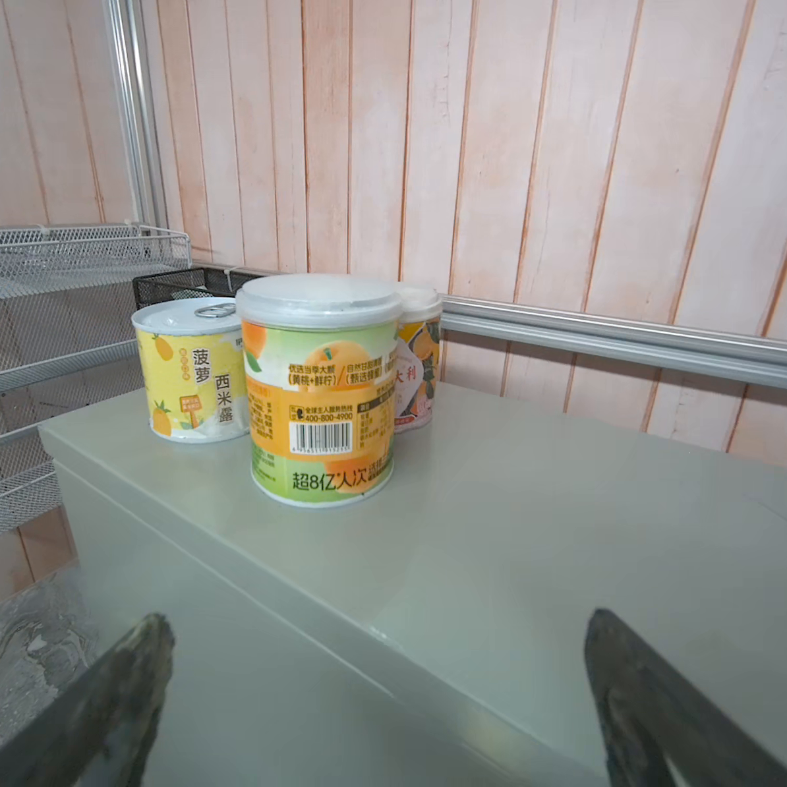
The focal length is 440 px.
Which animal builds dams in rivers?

The beaver

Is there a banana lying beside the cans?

No, there is no banana beside the cans.

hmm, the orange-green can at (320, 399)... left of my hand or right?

Left.

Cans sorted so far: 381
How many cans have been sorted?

381 cans have been sorted so far.

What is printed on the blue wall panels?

The wall panels are pinkish, not blue, with a wood-plank look

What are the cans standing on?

A smooth grey-green surface

